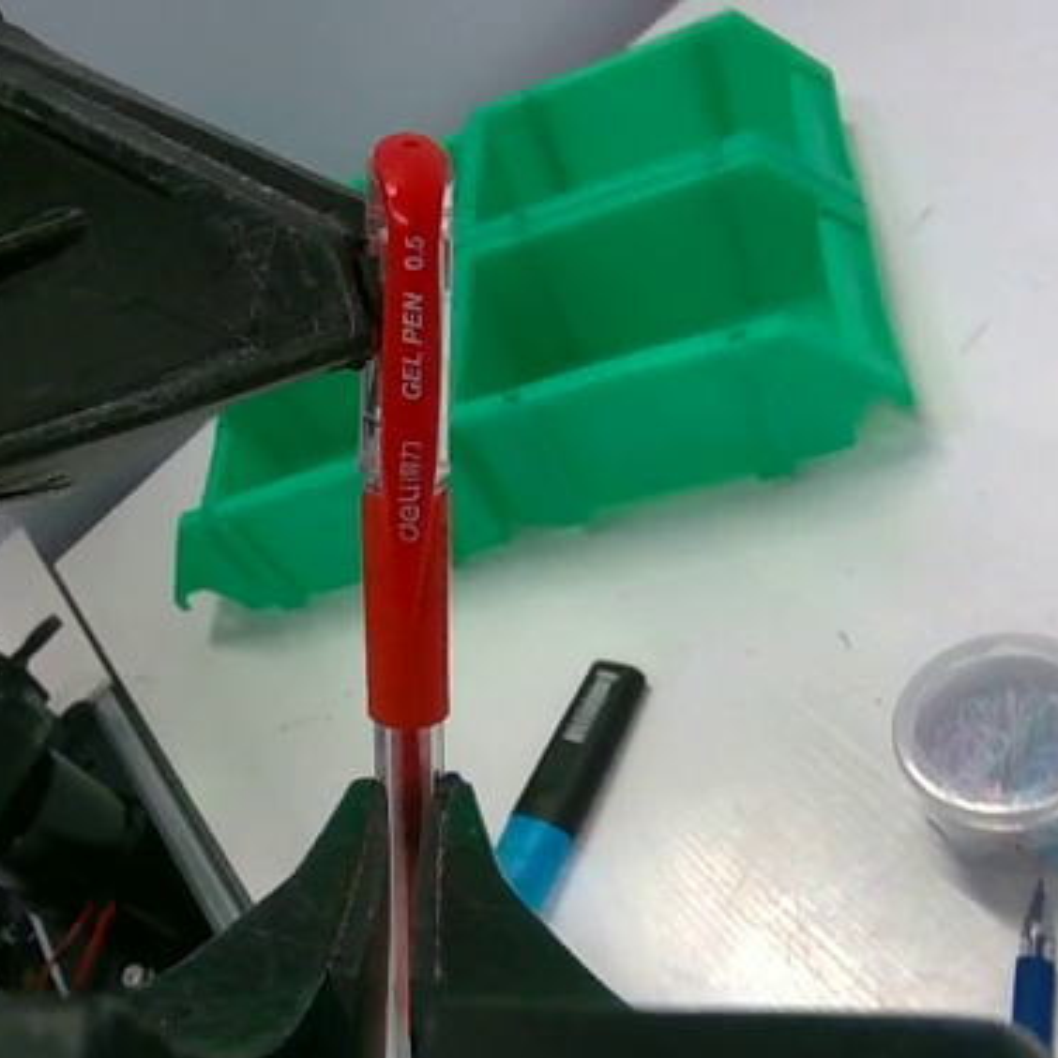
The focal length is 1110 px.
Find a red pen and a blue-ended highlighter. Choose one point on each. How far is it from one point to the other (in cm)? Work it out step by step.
Red pen: at (409, 175), depth ~ 11.4 cm
Blue-ended highlighter: at (564, 786), depth ~ 40.6 cm
Difference across the image ~ 10.4 cm
Depth difference = 40.6 - 11.4 = 29.2 cm
Straight-line distance = sqrt(difference across the image**2 + depth difference**2) = sqrt(10.4**2 + 29.2**2) = 31.0 cm
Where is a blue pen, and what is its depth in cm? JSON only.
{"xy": [1034, 977], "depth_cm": 30.7}
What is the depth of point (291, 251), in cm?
11.4
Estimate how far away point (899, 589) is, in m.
0.402
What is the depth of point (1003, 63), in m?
0.534
